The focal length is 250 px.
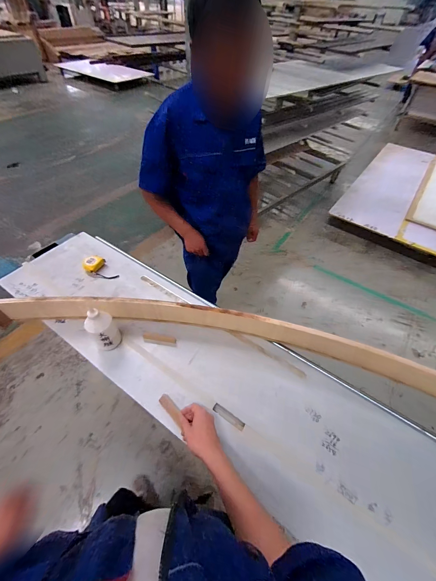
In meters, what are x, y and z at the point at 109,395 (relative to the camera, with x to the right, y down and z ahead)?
(-0.651, 0.630, 1.470)

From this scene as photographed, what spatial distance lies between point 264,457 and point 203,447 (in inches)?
6.97

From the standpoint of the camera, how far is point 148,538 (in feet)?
1.008

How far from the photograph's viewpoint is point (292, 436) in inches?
24.29

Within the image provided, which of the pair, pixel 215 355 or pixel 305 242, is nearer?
pixel 215 355

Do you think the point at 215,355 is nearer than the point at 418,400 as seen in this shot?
Yes

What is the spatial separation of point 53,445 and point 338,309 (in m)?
2.090

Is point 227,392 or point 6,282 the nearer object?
point 227,392

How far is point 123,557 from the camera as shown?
0.264 m

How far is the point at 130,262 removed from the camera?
97.4cm

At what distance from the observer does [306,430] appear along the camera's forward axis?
24.52 inches

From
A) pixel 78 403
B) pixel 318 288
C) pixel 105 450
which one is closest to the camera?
pixel 105 450

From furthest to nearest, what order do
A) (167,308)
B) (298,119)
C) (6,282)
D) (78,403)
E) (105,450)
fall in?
(298,119) > (78,403) > (105,450) > (6,282) > (167,308)

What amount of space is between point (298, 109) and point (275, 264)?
60.26 inches

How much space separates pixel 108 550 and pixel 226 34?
1.197 m

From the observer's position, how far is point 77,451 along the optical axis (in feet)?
4.247

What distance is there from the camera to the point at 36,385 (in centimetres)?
149.2

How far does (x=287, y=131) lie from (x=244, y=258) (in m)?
1.433

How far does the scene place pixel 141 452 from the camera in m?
1.303

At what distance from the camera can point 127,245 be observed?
2327mm

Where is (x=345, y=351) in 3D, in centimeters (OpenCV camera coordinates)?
(36.2, 17.3, 69.9)

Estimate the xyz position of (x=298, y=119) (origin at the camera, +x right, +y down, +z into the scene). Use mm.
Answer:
(768, -1629, 2343)

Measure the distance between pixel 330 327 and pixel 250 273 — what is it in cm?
77.6
